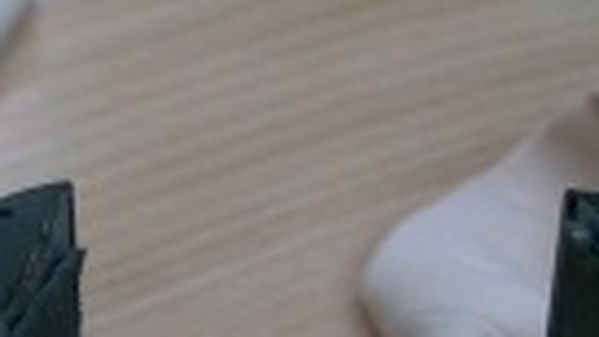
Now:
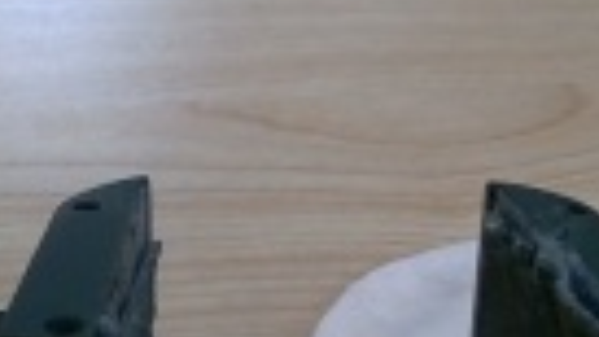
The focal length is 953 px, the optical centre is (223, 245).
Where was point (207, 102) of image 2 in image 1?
out of view
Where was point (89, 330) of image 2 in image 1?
on the gripper
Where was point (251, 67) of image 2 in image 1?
out of view
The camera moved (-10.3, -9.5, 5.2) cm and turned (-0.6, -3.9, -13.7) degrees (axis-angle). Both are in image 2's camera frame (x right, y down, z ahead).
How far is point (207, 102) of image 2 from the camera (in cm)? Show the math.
In image 1: out of view, so can't triangulate
Depth ~ 18.9 cm
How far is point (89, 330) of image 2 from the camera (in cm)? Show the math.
In image 1: it moves with the camera, so can't triangulate
Depth ~ 7.4 cm
